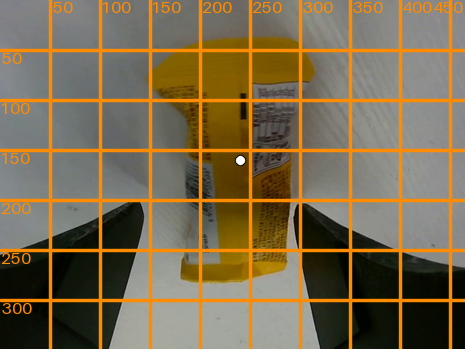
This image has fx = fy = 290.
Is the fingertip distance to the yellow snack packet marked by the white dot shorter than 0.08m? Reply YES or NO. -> YES
